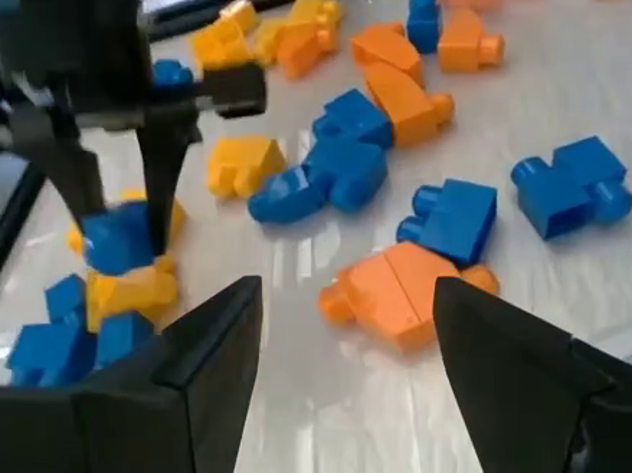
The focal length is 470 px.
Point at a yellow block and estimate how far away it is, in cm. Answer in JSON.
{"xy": [248, 158], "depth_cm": 44.1}
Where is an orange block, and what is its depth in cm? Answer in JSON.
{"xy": [471, 49], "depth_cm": 44.3}
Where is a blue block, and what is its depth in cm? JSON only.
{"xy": [356, 121], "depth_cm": 42.5}
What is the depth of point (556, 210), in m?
0.310
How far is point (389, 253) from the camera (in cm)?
33.1
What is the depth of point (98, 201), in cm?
26.8
